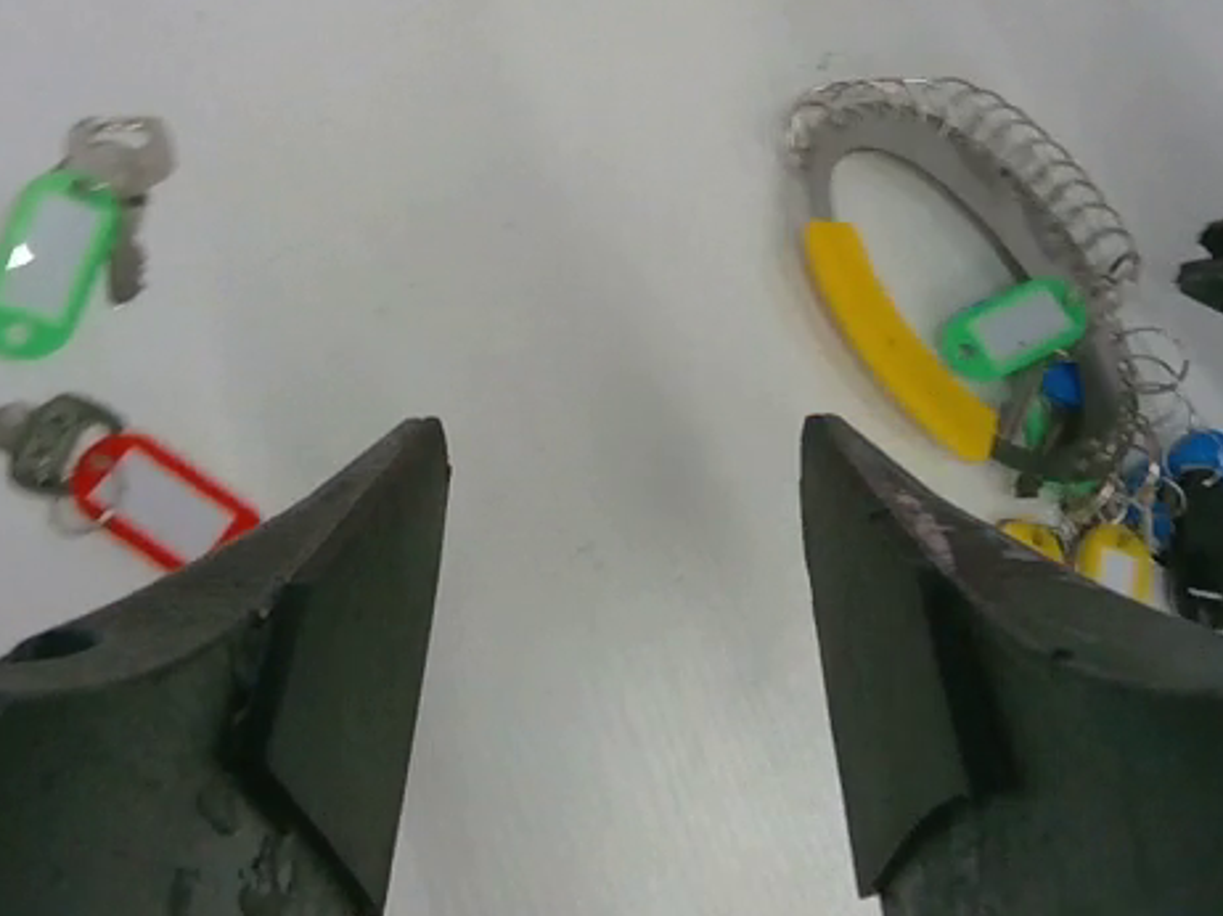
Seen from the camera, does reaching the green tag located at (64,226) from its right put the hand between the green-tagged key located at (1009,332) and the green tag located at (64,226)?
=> yes
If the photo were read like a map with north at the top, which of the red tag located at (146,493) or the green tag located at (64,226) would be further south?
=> the red tag
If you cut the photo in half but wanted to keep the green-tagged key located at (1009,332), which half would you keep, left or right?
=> right
